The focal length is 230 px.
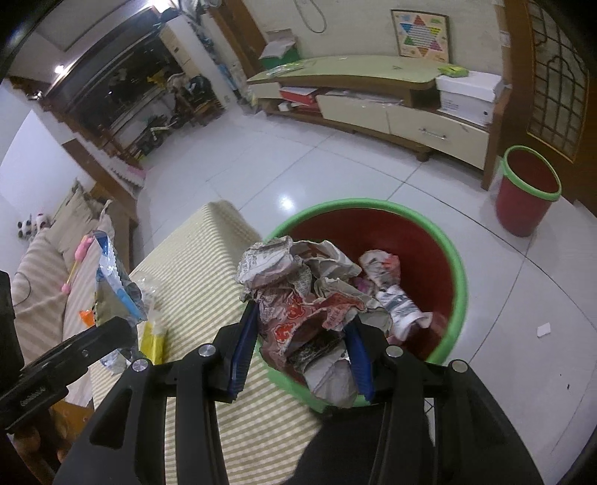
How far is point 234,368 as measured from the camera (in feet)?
0.24

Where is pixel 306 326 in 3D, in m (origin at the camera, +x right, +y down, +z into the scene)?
(0.004, 0.033, 0.099)

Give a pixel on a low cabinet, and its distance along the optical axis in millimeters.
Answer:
[373,108], 906 millimeters

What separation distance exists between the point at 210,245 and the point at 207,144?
215.8 cm

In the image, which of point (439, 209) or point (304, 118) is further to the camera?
point (304, 118)

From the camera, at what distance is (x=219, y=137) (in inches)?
80.00

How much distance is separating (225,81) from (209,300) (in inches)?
127.02

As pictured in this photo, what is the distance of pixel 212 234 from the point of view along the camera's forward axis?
1.396 ft

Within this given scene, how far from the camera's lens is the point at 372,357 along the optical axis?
0.251ft

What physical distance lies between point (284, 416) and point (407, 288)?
0.27 meters

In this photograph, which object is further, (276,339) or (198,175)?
(198,175)

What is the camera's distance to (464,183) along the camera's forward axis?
77.7 cm

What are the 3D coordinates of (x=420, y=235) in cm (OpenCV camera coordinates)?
(15.4, -2.1, 26.0)

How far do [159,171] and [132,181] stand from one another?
0.39 metres

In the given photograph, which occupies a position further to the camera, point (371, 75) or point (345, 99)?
point (345, 99)

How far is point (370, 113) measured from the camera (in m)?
0.95

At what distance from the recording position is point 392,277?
33.8cm

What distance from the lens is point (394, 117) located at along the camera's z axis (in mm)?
856
